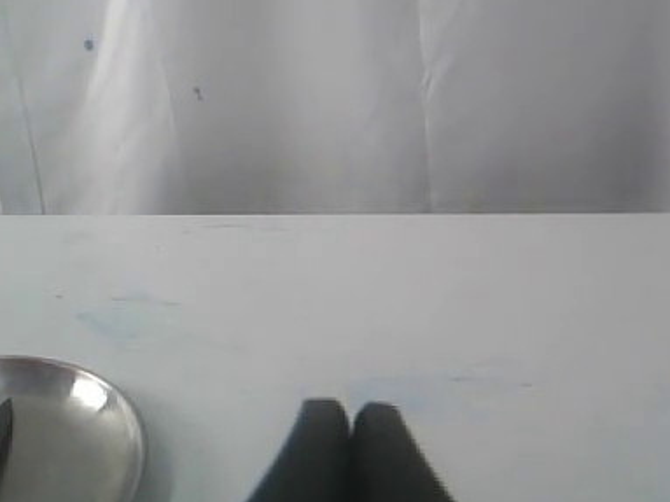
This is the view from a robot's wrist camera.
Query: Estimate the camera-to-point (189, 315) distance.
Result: About 56.1 cm.
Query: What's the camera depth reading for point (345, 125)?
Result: About 73.7 cm.
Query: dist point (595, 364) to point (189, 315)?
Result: About 25.4 cm.
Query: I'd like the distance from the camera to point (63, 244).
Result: About 70.2 cm.
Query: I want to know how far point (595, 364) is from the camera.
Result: About 46.6 cm.
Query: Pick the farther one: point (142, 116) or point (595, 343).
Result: Point (142, 116).
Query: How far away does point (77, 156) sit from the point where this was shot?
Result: About 80.0 cm.
